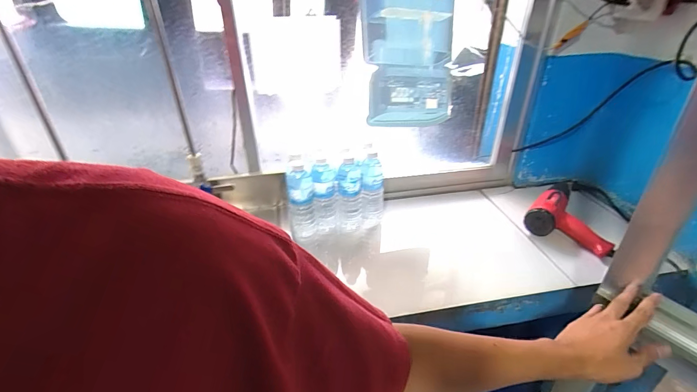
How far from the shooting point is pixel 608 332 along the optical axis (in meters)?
0.43

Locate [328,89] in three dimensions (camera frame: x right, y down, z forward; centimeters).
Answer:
(-4.7, -25.5, 83.8)

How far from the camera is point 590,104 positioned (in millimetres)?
880

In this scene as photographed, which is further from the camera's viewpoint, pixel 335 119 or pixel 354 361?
pixel 335 119

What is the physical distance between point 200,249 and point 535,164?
3.513 ft

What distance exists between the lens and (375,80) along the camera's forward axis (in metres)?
0.85

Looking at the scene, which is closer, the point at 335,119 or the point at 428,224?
the point at 335,119

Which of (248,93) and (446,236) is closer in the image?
(248,93)

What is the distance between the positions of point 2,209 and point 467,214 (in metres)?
1.00

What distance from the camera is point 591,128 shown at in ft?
3.02

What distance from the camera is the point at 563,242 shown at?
2.726ft

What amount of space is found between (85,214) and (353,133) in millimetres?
742

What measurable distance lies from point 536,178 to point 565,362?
745 millimetres

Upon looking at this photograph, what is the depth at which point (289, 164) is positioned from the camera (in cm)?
82.3

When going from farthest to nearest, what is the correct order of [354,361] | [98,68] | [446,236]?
[446,236]
[98,68]
[354,361]

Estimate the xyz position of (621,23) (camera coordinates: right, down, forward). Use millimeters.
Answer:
(616, -391, 792)

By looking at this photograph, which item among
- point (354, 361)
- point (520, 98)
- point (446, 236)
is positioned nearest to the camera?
point (354, 361)

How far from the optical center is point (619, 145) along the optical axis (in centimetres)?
89.3

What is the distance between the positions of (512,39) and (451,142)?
0.36 metres

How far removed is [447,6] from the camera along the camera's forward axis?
0.78 metres

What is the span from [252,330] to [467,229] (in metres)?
0.96

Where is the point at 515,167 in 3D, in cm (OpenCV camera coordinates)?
(49.3, -8.3, 103.4)

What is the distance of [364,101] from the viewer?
2.831ft
